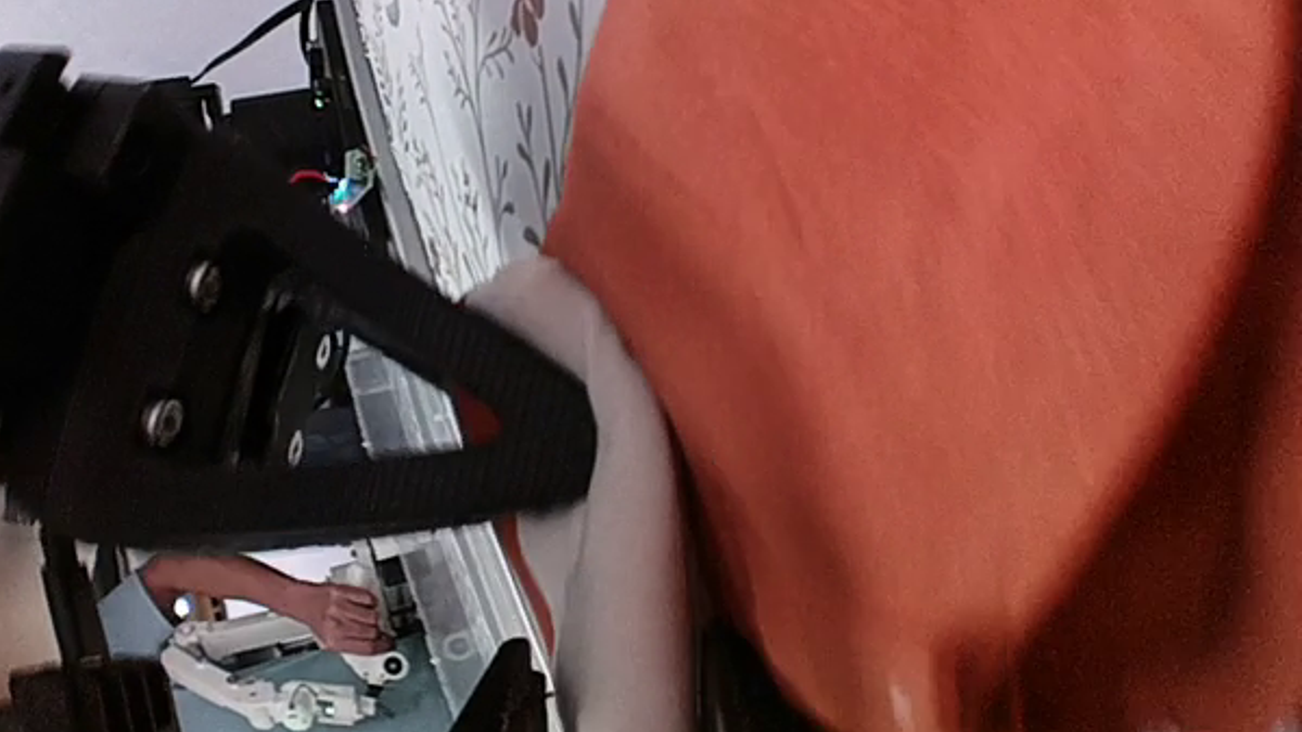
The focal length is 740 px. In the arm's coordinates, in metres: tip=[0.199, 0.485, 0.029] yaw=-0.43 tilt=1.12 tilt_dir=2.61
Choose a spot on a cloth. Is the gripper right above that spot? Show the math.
Cloth: at (600, 563)
Spot straight below the gripper: (740, 616)
Offset right in the image ≈ -0.001 m
Offset up in the image ≈ 0.021 m
Image right, in the arm's axes = (cos(yaw), sin(yaw)) = (cos(-0.43), sin(-0.43)) = (0.909, -0.417)
Image up, in the arm's axes = (-sin(yaw), cos(yaw)) = (0.417, 0.909)
Move = offset right * image right + offset up * image up = -0.001 * (0.909, -0.417) + 0.021 * (0.417, 0.909) = (0.008, 0.020) m
Target = tip + move = (0.199, 0.485) + (0.008, 0.020) = (0.207, 0.505) m
Length of the move = sqrt(0.008^2 + 0.020^2) = 0.022 m
Lined up (within 0.02 m)? 0.022 >= 0.02, so no
